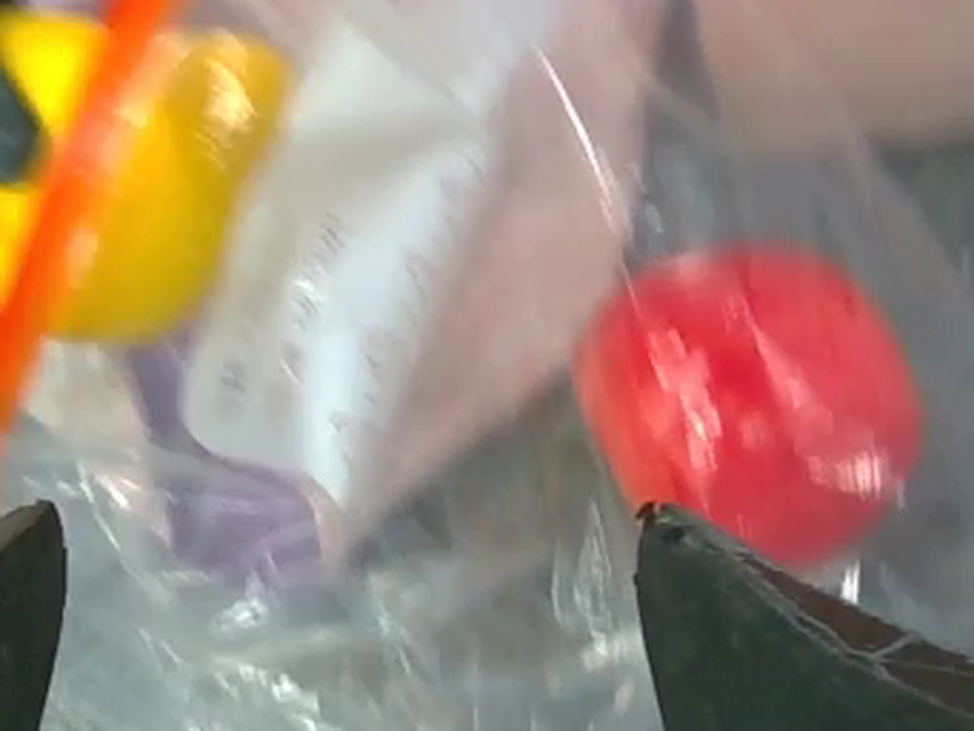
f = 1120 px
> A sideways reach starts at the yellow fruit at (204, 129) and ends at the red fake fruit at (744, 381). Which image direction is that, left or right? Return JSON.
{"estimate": "right"}
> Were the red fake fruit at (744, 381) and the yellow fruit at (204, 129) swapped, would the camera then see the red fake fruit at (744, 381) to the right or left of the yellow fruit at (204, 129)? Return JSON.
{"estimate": "left"}
